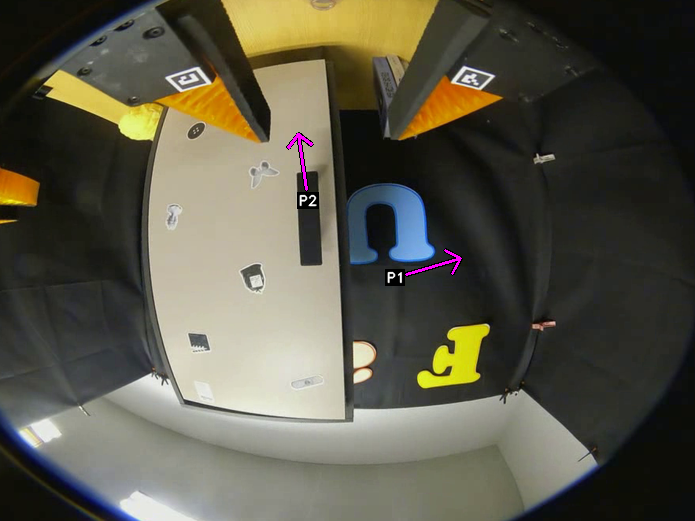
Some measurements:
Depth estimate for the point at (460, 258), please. 0.832 m
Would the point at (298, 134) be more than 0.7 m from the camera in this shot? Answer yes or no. no
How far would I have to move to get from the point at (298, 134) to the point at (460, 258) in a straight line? 0.705 m
